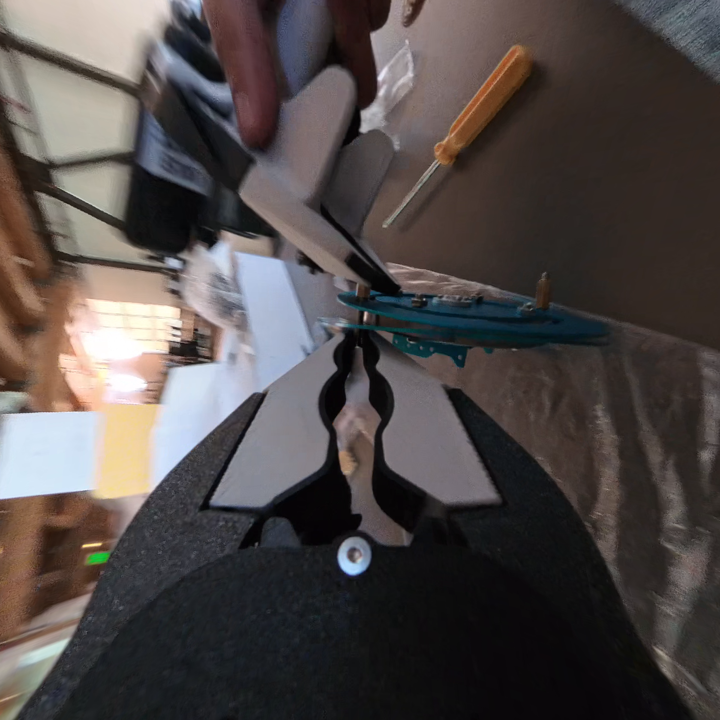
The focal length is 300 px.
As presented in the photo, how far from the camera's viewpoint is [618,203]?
14.4 cm

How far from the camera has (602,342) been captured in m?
0.14

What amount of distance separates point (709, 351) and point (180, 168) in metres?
0.28

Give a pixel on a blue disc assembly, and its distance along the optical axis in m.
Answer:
[487,317], 0.109 m

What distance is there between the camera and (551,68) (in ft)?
0.55

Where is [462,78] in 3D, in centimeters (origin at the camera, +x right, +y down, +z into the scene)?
(7.5, -20.5, 22.1)

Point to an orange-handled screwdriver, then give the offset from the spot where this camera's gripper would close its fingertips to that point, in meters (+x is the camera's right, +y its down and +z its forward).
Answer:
[479,101], offset (0.076, -0.151, 0.040)

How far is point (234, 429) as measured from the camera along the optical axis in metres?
0.08

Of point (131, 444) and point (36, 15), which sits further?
point (36, 15)

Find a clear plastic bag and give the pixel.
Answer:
(603, 428)

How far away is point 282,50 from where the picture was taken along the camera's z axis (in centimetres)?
12.9

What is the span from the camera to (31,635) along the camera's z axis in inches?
177.03

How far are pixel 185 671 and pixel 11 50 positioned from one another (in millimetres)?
7247

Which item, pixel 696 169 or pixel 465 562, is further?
pixel 696 169

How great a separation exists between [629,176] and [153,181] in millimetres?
249

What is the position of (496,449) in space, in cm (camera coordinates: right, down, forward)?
(3.4, 2.2, 7.6)

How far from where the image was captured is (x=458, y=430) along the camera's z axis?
0.265 feet

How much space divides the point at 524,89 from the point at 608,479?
22.5 centimetres

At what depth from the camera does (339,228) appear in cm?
14.8

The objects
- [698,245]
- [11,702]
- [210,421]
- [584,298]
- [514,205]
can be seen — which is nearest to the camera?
[698,245]

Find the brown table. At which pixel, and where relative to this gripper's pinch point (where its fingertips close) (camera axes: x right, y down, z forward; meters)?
(603,195), offset (0.120, -0.067, -0.004)
